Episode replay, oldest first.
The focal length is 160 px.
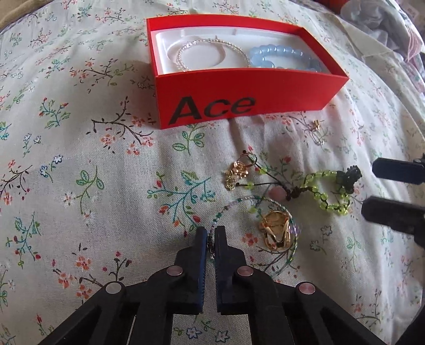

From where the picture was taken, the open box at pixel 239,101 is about 14 cm away.
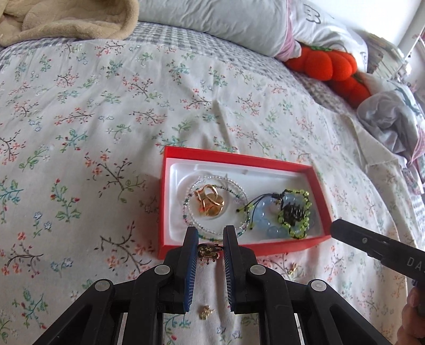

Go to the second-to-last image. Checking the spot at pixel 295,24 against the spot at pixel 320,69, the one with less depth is the spot at pixel 320,69.
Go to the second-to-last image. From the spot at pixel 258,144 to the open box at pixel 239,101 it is 4 cm.
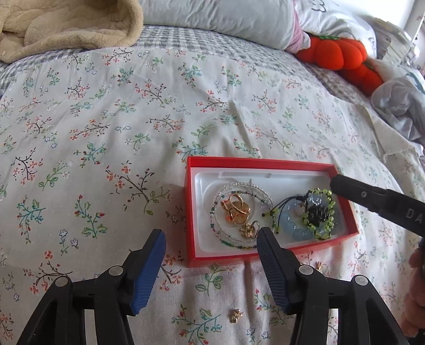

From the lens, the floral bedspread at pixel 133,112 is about 29 cm away.
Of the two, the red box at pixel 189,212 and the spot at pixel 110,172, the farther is the spot at pixel 110,172.
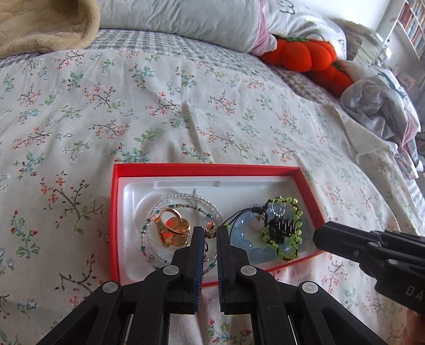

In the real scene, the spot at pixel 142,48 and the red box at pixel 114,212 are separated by 36 cm, point to point.
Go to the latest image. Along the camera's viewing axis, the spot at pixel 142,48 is 32 cm out.
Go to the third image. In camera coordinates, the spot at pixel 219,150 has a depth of 26 cm.
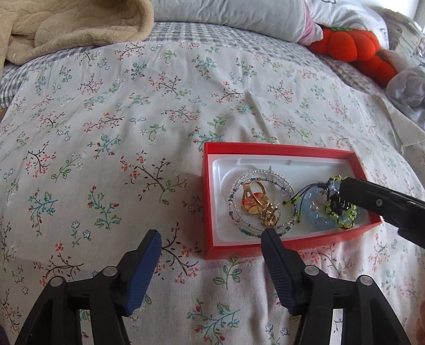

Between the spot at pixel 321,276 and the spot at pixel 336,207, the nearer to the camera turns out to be the spot at pixel 321,276.
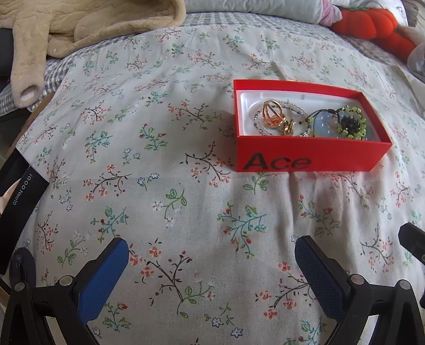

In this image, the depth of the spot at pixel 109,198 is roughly 19 cm.
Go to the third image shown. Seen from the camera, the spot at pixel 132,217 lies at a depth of 18 cm.
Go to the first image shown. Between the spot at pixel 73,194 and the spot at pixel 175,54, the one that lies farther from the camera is the spot at pixel 175,54.
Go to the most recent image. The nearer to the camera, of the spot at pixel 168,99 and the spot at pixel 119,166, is the spot at pixel 119,166.
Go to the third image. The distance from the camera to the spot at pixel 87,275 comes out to 14 cm.
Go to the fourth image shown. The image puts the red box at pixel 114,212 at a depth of 12 cm.
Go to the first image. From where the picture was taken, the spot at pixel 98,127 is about 13 cm away.
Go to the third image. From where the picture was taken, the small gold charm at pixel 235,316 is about 16 cm away.
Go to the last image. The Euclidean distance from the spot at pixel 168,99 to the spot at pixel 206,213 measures 19 cm.
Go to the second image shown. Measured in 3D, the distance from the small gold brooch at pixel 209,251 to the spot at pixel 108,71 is 37 cm.
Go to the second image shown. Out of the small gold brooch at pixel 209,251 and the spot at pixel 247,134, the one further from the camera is the spot at pixel 247,134.
